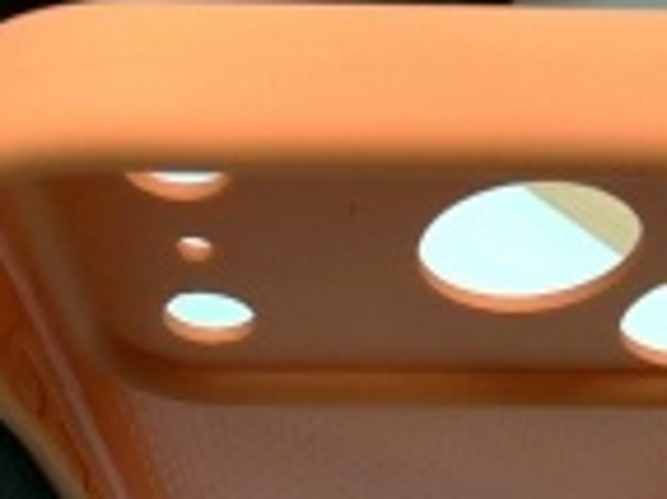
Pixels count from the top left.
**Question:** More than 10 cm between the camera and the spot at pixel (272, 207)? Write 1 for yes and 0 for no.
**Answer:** 0

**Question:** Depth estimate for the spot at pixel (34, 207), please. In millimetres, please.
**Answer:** Close to 63 mm.

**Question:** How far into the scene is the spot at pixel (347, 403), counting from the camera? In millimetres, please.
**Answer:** Roughly 81 mm.

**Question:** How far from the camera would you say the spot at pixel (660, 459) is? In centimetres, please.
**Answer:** Roughly 9 cm.

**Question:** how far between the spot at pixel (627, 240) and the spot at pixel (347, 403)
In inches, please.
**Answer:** I'd say 19 in.

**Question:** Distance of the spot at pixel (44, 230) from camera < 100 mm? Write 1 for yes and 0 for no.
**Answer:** 1

